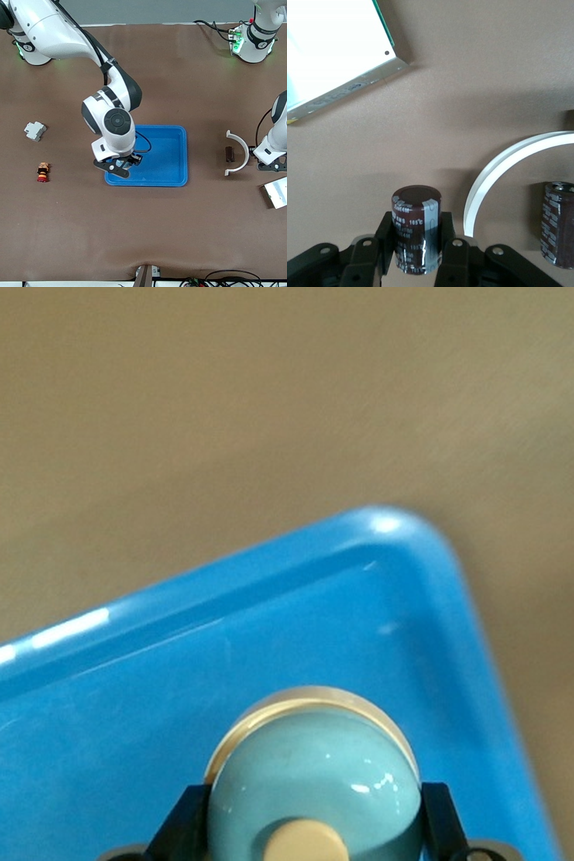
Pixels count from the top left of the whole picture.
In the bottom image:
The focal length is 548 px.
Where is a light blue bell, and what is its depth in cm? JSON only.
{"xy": [312, 828], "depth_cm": 12.4}
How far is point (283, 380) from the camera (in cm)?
24.6
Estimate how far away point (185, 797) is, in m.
0.148
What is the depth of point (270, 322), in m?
0.243
